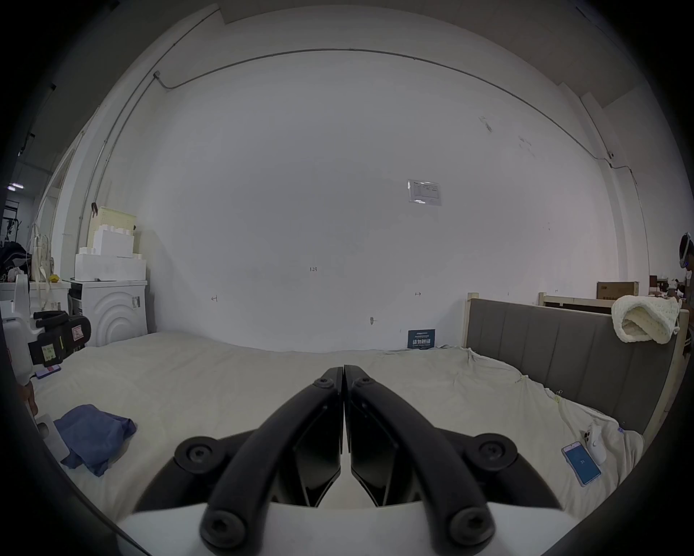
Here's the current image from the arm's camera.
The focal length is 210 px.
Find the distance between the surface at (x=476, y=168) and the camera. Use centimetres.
118.3 cm

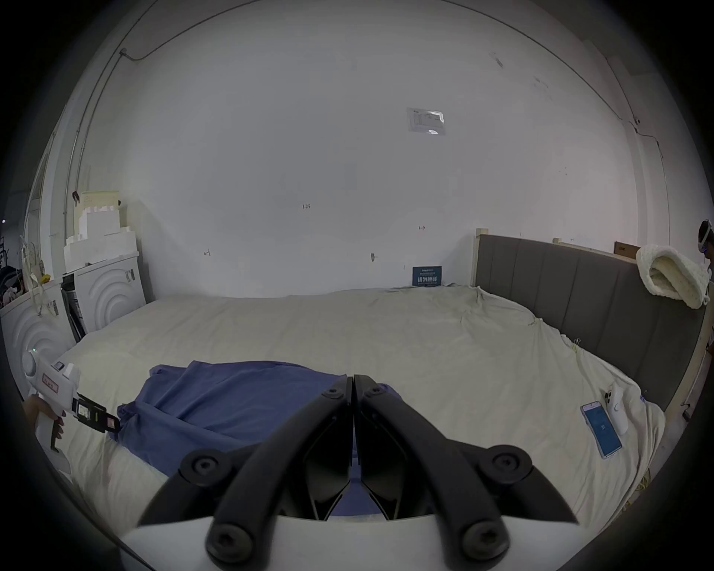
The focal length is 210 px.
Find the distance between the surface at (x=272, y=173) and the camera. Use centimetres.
97.1 cm

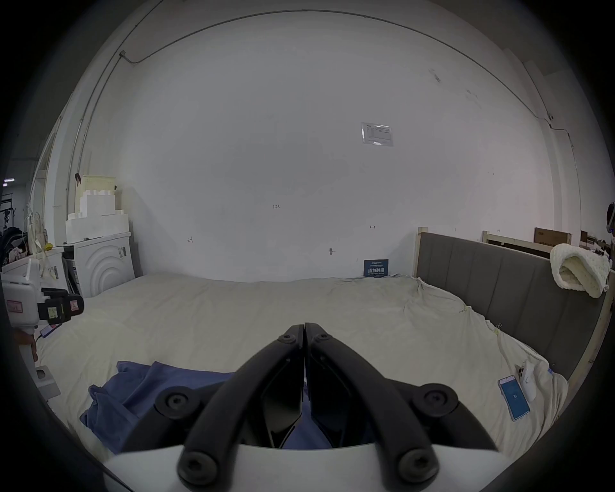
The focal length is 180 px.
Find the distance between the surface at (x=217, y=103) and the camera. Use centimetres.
96.4 cm

